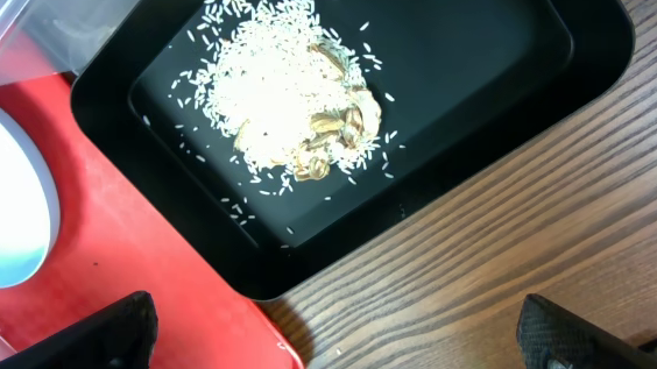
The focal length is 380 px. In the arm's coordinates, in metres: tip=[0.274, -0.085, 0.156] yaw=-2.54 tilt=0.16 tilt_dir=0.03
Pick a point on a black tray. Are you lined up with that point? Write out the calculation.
Black tray: pixel (496, 69)
Going straight down, the gripper lands at: (371, 143)
Error right in the image ≈ 0.072 m
Error up in the image ≈ 0.048 m
Image right, in the arm's axes = (cos(yaw), sin(yaw)) = (cos(-2.54), sin(-2.54)) = (-0.824, -0.566)
Image up, in the arm's axes = (-sin(yaw), cos(yaw)) = (0.566, -0.824)
Move = error right * image right + error up * image up = 0.072 * (-0.824, -0.566) + 0.048 * (0.566, -0.824) = (-0.032, -0.080) m
Target = tip + move = (0.274, -0.085) + (-0.032, -0.080) = (0.242, -0.165) m
Distance to move = sqrt((-0.032)^2 + (-0.080)^2) = 0.086 m
Lined up (within 0.02 m)? 0.086 >= 0.02, so no
